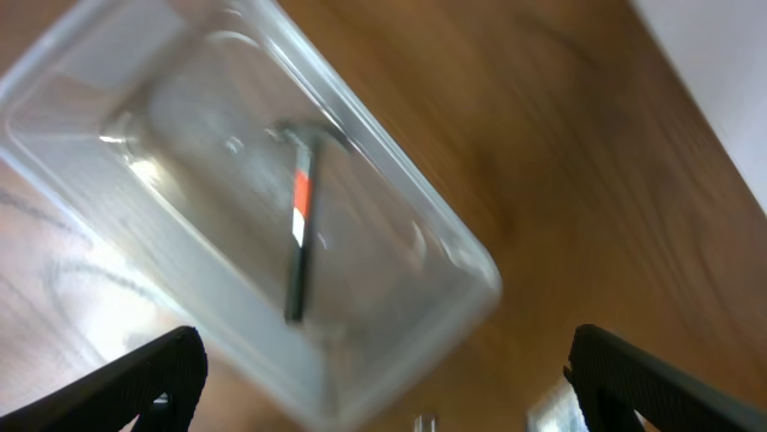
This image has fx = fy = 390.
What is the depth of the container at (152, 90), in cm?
35.4
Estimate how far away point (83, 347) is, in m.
0.35
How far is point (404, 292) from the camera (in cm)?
39.1
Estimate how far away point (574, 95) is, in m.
0.39
